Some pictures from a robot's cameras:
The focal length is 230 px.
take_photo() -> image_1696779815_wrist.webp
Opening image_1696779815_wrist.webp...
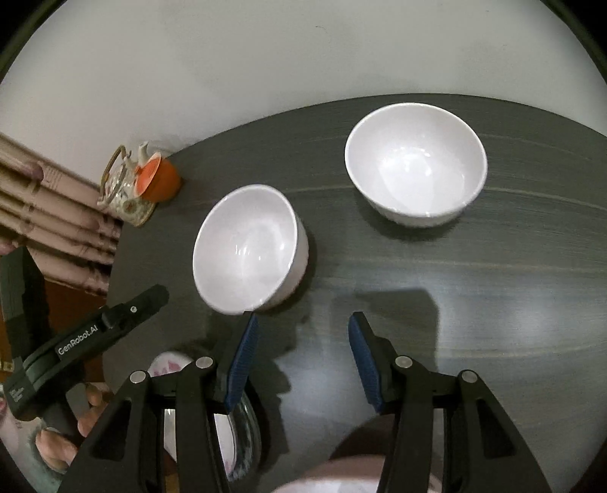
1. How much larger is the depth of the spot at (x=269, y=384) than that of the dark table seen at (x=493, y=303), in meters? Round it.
0.06 m
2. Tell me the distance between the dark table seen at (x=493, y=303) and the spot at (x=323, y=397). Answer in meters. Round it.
0.18 m
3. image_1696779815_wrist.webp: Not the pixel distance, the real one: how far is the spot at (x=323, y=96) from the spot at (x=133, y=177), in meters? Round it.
0.38 m
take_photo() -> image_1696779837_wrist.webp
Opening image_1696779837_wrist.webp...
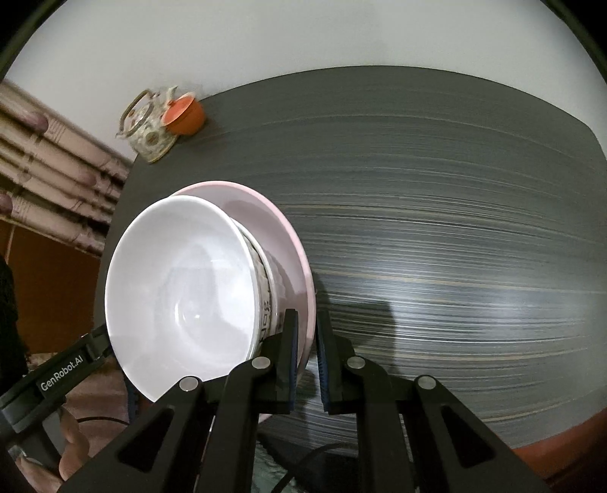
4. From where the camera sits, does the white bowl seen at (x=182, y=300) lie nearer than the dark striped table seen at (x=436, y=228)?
yes
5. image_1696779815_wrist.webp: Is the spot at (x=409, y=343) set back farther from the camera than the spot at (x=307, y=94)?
no
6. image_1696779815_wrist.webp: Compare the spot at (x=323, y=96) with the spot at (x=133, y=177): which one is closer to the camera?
the spot at (x=323, y=96)
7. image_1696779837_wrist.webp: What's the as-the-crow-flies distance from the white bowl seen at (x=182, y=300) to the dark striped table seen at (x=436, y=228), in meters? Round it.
0.26 m
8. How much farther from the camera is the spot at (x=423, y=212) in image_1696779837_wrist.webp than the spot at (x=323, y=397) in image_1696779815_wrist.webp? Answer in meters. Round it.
0.05 m
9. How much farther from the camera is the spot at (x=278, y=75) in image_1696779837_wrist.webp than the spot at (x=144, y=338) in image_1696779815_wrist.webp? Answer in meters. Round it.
0.07 m
